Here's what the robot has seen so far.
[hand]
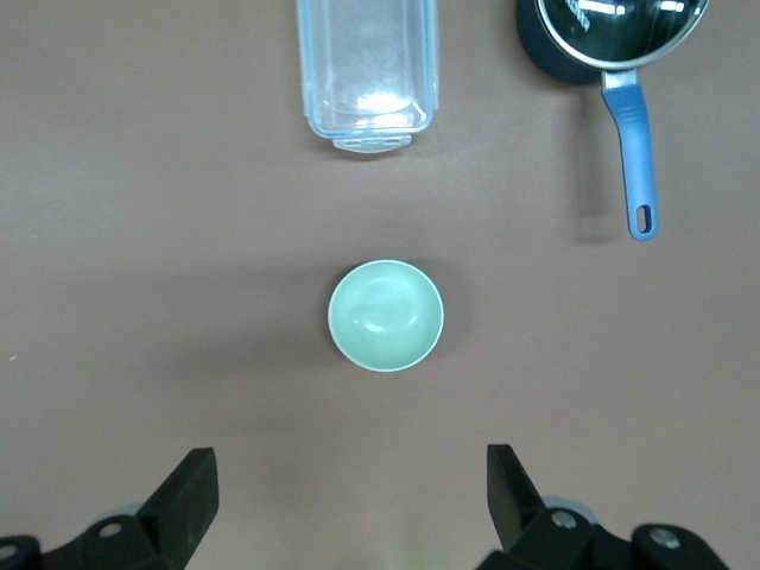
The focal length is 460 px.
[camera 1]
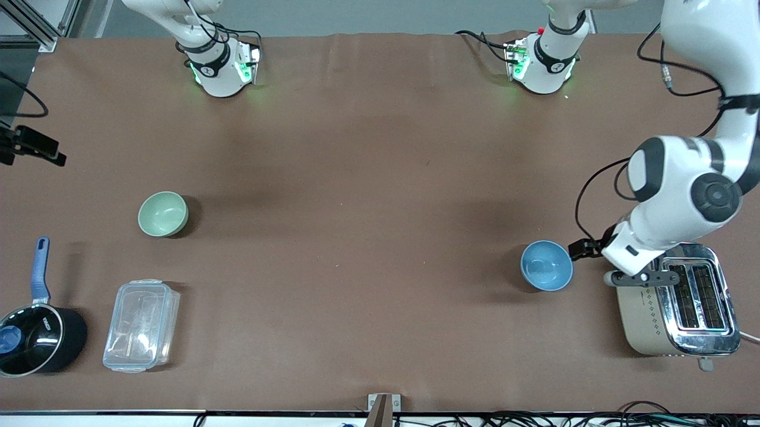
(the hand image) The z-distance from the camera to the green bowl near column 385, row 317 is 0.587 m.
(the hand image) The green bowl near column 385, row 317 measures 0.139 m across.
